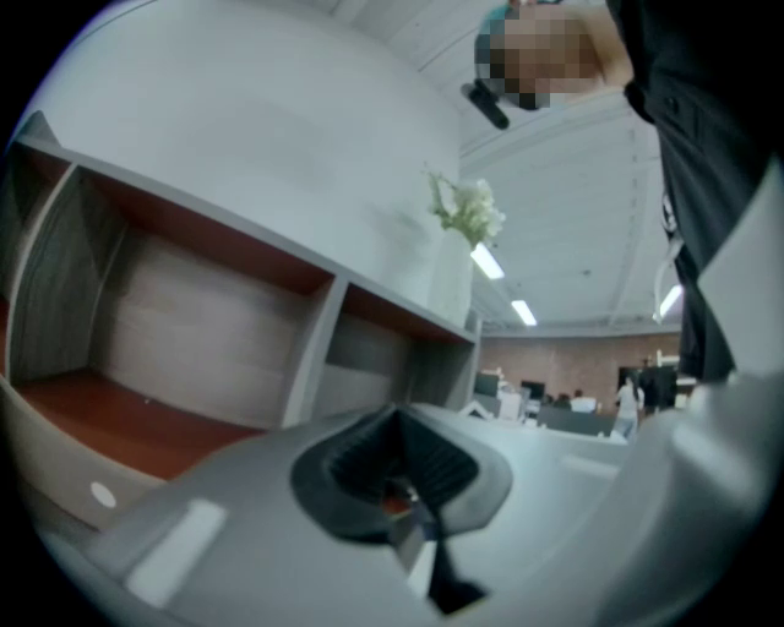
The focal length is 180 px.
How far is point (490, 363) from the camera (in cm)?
465.2
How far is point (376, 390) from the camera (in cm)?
32.6
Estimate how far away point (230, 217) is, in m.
0.103
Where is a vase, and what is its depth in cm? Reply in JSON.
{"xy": [450, 285], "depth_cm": 29.6}
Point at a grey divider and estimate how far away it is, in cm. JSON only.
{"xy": [309, 355], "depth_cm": 14.5}
